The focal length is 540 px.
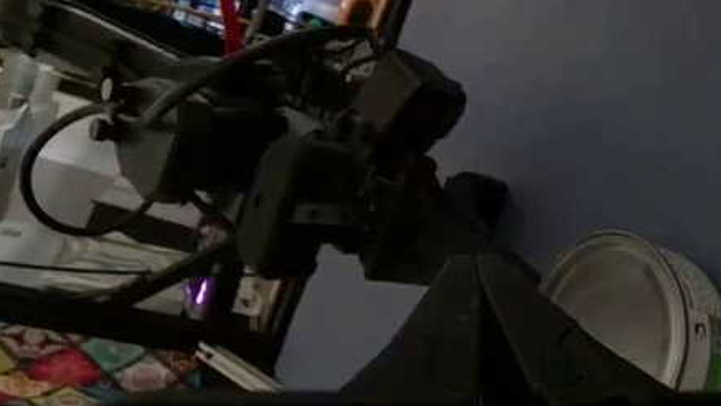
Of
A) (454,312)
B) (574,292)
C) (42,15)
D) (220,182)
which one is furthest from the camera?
(42,15)

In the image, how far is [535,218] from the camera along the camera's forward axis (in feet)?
1.07

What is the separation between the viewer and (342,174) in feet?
0.82

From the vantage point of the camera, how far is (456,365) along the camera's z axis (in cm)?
6.3

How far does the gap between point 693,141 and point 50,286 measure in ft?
2.29

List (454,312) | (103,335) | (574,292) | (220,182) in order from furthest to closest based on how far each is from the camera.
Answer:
(103,335) → (220,182) → (574,292) → (454,312)

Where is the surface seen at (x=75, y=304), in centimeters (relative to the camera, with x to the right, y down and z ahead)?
(-33.2, 11.9, 67.4)

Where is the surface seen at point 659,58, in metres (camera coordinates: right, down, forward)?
(0.159, -0.077, 0.265)

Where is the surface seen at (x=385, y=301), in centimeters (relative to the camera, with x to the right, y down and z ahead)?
(2.4, 8.9, 49.4)

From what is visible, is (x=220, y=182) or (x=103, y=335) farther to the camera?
(x=103, y=335)

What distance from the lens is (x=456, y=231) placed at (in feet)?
0.87

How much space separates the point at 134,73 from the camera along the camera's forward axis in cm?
38.8

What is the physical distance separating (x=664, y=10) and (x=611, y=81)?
0.152 ft

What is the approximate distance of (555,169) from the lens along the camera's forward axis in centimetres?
32.2

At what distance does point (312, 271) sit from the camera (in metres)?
0.26

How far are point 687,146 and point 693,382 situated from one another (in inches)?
4.38

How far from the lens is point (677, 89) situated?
0.820 ft

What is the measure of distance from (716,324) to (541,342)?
169 millimetres

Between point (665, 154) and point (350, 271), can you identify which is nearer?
point (665, 154)

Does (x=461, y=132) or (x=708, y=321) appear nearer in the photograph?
(x=708, y=321)

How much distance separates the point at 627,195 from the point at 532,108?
0.12m

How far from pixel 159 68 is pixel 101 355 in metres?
3.65

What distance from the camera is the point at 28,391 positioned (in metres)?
3.19
